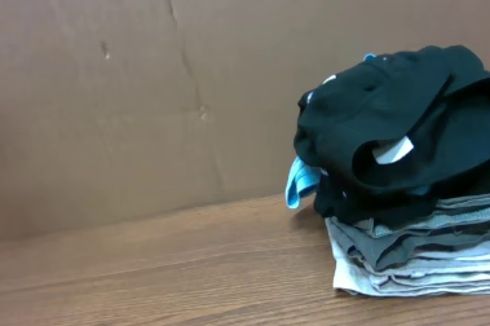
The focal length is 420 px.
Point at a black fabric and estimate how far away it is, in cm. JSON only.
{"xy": [424, 95], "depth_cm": 35.6}
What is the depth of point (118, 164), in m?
0.629
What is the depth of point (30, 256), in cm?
61.8
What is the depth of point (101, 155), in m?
0.622
